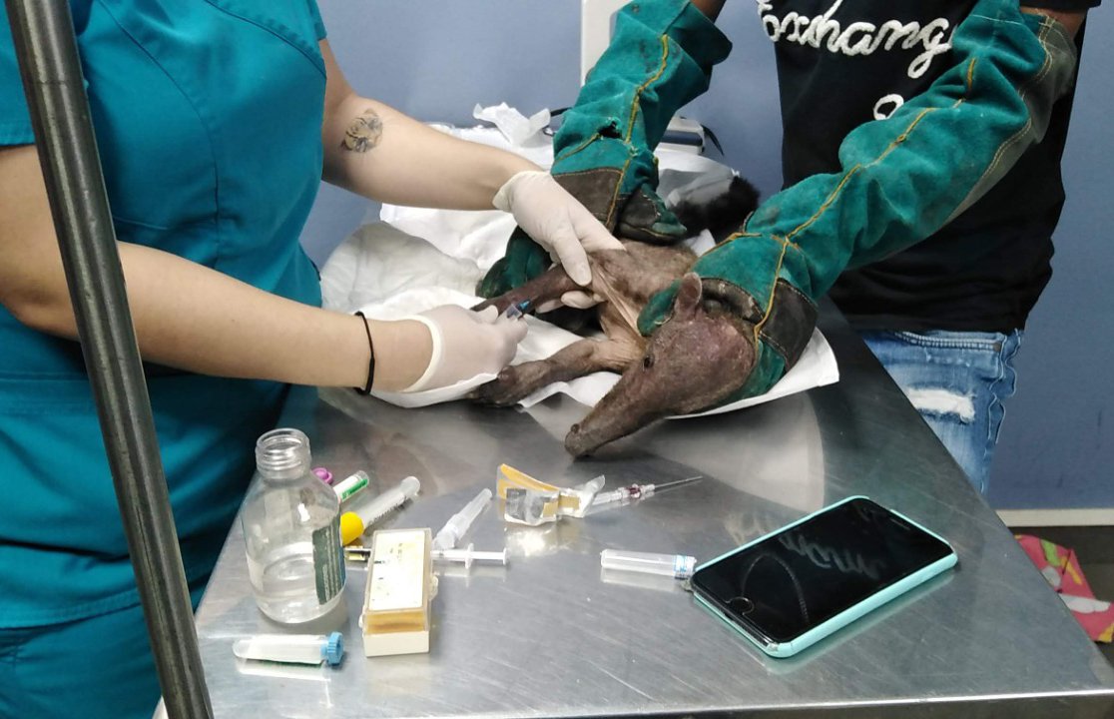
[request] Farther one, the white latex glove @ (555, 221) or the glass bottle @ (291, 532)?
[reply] The white latex glove.
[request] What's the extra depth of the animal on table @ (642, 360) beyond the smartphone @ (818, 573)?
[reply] 180 mm.
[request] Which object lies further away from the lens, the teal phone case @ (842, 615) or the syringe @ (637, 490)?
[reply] The syringe.
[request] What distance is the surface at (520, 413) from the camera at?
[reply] 1042 mm.
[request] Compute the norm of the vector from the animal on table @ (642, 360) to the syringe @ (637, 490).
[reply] 126 mm.
